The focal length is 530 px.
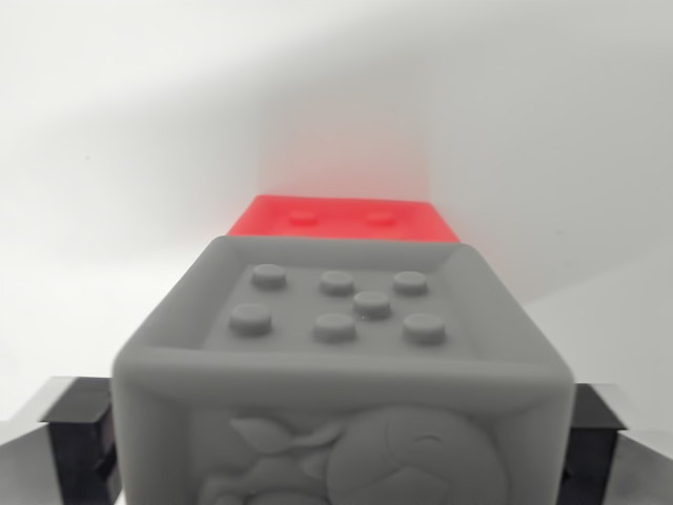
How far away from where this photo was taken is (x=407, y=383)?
0.066 m

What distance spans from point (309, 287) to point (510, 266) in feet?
0.322

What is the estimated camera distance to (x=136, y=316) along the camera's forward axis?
17.7 centimetres

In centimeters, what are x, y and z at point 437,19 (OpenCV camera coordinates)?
(2.6, -6.6, 15.1)

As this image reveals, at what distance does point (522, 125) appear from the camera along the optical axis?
15.8 cm

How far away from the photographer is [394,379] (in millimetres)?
66

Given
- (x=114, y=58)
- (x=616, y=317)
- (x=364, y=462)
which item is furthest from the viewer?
(x=616, y=317)

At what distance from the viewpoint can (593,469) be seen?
0.290 ft

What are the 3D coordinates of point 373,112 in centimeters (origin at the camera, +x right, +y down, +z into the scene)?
(0.9, -4.2, 15.8)

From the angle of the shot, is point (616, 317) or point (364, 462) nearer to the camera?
point (364, 462)

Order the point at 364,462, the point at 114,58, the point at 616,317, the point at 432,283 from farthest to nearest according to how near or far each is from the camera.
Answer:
the point at 616,317 → the point at 114,58 → the point at 432,283 → the point at 364,462

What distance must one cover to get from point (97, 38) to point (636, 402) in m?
0.206

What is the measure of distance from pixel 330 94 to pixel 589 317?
109 mm

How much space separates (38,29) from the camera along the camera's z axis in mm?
152

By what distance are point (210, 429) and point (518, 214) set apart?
0.413ft

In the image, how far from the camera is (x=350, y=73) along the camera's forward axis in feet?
0.508

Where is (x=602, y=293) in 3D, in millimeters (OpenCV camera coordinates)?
(83, 13, 173)

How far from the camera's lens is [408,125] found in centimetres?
15.9

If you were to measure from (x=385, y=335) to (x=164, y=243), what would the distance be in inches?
4.43

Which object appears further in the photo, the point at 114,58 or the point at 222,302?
the point at 114,58

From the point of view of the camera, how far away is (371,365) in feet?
0.219

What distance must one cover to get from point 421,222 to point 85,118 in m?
0.104

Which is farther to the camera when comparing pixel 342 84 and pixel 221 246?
pixel 342 84
